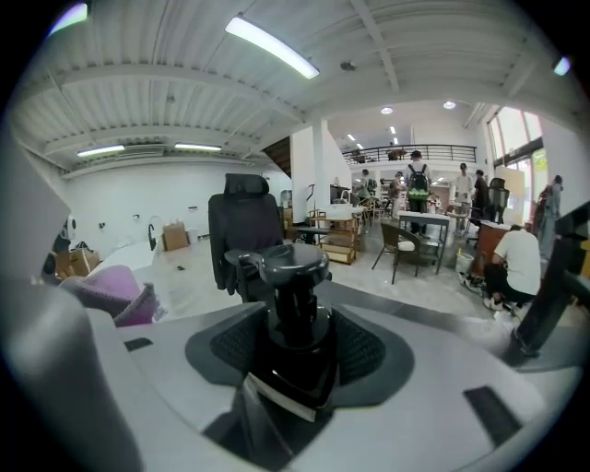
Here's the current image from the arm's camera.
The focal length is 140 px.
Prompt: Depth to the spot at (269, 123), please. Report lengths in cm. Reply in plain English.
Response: Roughly 274 centimetres from the viewpoint.

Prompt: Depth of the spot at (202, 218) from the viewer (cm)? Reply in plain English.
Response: Roughly 409 centimetres.

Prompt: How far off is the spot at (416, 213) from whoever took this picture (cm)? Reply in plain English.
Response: It's roughly 160 centimetres from the lens.

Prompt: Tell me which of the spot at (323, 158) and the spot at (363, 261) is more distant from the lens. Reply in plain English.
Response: That's the spot at (323, 158).

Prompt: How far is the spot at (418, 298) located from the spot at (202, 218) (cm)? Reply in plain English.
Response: Straight line: 547 centimetres.

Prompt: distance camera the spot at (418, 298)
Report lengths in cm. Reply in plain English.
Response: Approximately 106 centimetres.

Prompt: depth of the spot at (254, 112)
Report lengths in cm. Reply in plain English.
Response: The camera is 206 centimetres from the spot at (254, 112).

